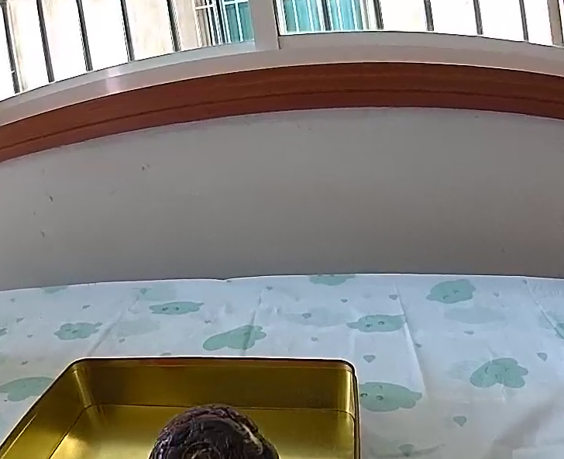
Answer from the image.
Identify whichever of the point at (77, 69) and the point at (562, 36) lies farther from the camera. Answer in a sentence.
The more distant is the point at (77, 69).

distance from camera to the point at (536, 284)? Tell me briefly.
Estimated at 22.8 in.

Depth reading at the point at (431, 227)? Tell me briefly.
Maybe 28.4 in.

I need the actual distance from the point at (536, 284) to the point at (77, 69), not the on-screen one. Tell me briefly.
Estimated: 37.9 in.

